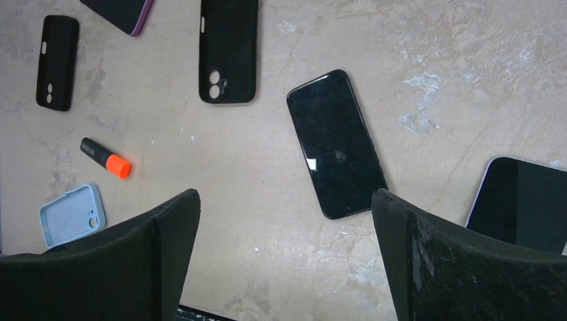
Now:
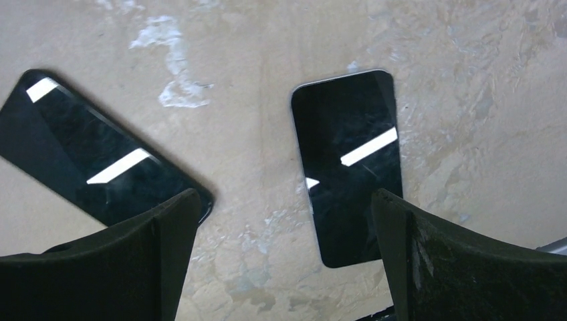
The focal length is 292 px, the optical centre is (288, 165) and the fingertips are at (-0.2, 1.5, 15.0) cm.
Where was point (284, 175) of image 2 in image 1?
[450, 212]
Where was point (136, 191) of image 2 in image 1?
[346, 164]
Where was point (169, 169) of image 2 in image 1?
[375, 162]
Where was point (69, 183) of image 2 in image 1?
[312, 139]
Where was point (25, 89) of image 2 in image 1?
[328, 77]
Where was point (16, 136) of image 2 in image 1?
[304, 98]
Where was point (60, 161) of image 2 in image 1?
[317, 123]
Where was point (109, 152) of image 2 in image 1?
[347, 133]
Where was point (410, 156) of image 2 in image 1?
out of view
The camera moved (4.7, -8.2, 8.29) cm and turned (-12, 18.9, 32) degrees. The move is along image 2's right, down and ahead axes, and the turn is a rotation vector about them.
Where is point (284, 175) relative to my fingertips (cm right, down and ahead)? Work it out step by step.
In image 1: (450, 212)
Lens distortion: small
Corrected for the turn = (450, 212) rotated by (12, -18.9, -32) degrees = (330, 92)
Shift in y = 92 - 175 = -83 px
Pixels from centre = 92 - 165 = -73 px
Depth = (focal length × move down - pixels from centre × move ahead) / shift = (292 × (-8.2) - (-73) × 8.29) / (-83) = (-2394.4 - (-605.17)) / (-83) = -1789.23 / (-83) = 21.6 cm
Right of the camera = (x - centre x) × depth / focal length = (284 - 288) × 21.6 / 292 = -0.3 cm
Down from the camera = (y - centre y) × depth / focal length = (175 - 165) × 21.6 / 292 = 0.7 cm
From the fingertips = (right, down, depth) - fingertips = (-0.3, 0.7, 21.6) - (-0.2, 1.5, 15.0) = (-0.1, -0.8, 6.6) cm
Would closing now pinch that exact spot? no
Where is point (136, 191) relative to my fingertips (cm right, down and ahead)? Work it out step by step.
In image 1: (346, 164)
Lens distortion: small
Corrected for the turn = (346, 164) rotated by (12, -18.9, -32) degrees = (227, 100)
Shift in x = 227 - 136 = 91 px
Pixels from centre = 227 - 288 = -61 px
Depth = (focal length × move right - pixels from centre × move ahead) / shift = (292 × 4.7 - (-61) × 8.29) / 91 = (1372.4 - (-505.69)) / 91 = 1878.09 / 91 = 20.6 cm
Right of the camera = (x - centre x) × depth / focal length = (136 - 288) × 20.6 / 292 = -10.7 cm
Down from the camera = (y - centre y) × depth / focal length = (191 - 165) × 20.6 / 292 = 1.8 cm
From the fingertips = (right, down, depth) - fingertips = (-10.7, 1.8, 20.6) - (-0.2, 1.5, 15.0) = (-10.5, 0.3, 5.6) cm
Would closing now pinch that exact spot? no
